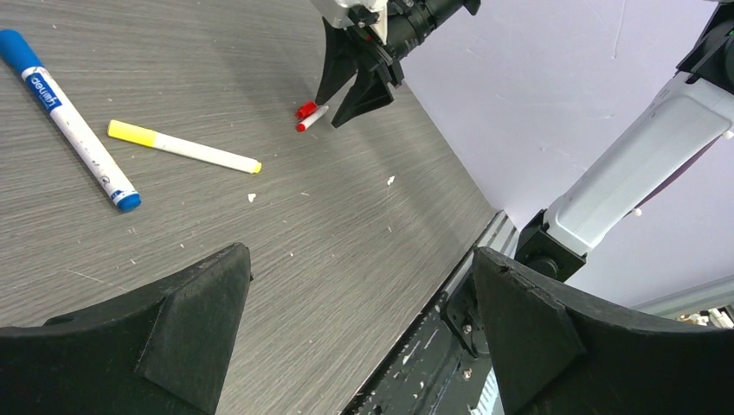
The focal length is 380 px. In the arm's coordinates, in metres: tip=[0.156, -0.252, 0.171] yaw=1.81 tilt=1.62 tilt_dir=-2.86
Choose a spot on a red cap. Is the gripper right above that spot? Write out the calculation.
Red cap: at (309, 107)
Spot straight below the gripper: (196, 368)
Gap right in the image ≈ 0.029 m
Gap up in the image ≈ 0.311 m
Image right, in the arm's axes = (cos(yaw), sin(yaw)) = (cos(1.81), sin(1.81)) = (-0.237, 0.972)
Image up, in the arm's axes = (-sin(yaw), cos(yaw)) = (-0.972, -0.237)
Move = gap right × image right + gap up × image up = 0.029 × (-0.237, 0.972) + 0.311 × (-0.972, -0.237) = (-0.309, -0.046) m
Goal = tip + move = (0.156, -0.252) + (-0.309, -0.046) = (-0.153, -0.298) m
Distance to move = √((-0.309)² + (-0.046)²) = 0.312 m
Lined up (within 0.02 m)? 0.312 ≥ 0.02, so no
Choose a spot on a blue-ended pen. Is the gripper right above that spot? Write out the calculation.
Blue-ended pen: at (49, 95)
Spot straight below the gripper: (196, 368)
Gap right in the image ≈ -0.154 m
Gap up in the image ≈ 0.134 m
Image right, in the arm's axes = (cos(yaw), sin(yaw)) = (cos(1.81), sin(1.81)) = (-0.237, 0.972)
Image up, in the arm's axes = (-sin(yaw), cos(yaw)) = (-0.972, -0.237)
Move = gap right × image right + gap up × image up = -0.154 × (-0.237, 0.972) + 0.134 × (-0.972, -0.237) = (-0.094, -0.181) m
Goal = tip + move = (0.156, -0.252) + (-0.094, -0.181) = (0.062, -0.433) m
Distance to move = √((-0.094)² + (-0.181)²) = 0.204 m
Lined up (within 0.02 m)? 0.204 ≥ 0.02, so no
